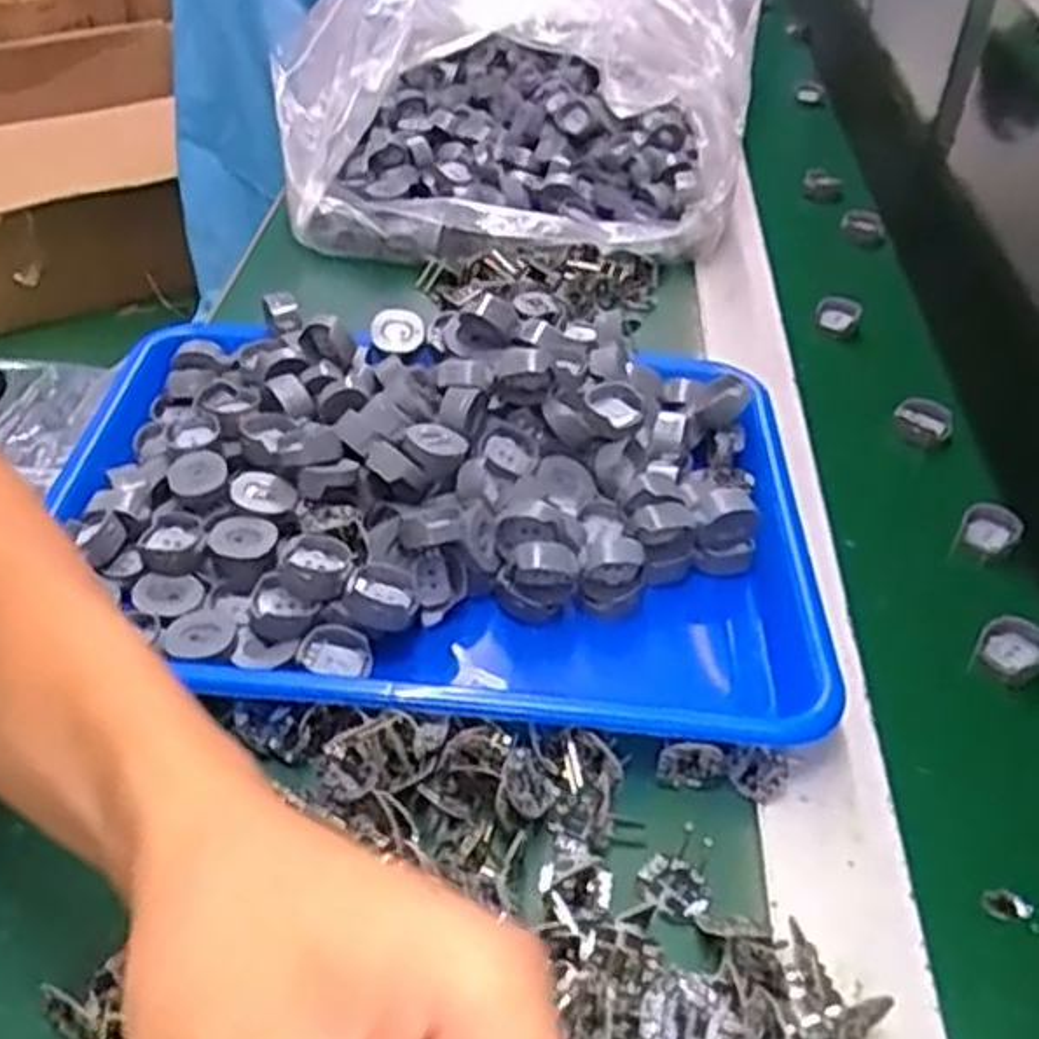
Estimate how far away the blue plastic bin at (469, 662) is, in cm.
50.0
